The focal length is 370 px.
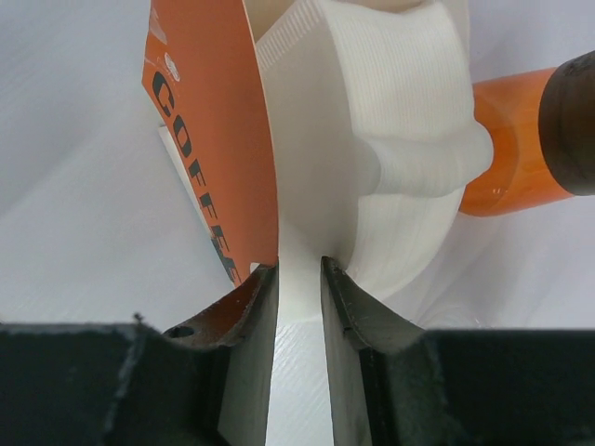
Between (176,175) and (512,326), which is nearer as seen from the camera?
(176,175)

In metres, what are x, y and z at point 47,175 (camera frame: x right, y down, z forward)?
(-0.119, -0.023, 0.169)

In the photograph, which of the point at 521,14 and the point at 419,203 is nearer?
the point at 419,203

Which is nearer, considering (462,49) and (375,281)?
(462,49)

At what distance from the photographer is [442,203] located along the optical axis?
130 mm

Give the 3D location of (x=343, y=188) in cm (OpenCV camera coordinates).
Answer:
(1.4, -1.2, 12.0)

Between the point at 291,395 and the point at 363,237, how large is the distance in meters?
0.131

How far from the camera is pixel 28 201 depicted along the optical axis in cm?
16.6

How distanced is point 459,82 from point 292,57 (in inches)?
2.17

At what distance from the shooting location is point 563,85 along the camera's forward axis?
17.0cm

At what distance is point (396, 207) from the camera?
122mm

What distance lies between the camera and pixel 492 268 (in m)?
0.264

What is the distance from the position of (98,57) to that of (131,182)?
2.46 inches

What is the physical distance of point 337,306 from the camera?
94mm

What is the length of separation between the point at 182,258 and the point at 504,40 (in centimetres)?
27.4

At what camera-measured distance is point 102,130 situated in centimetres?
17.6

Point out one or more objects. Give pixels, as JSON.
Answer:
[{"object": "orange printed pack", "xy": [209, 139]}]

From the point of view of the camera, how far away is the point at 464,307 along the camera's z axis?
25.5 centimetres
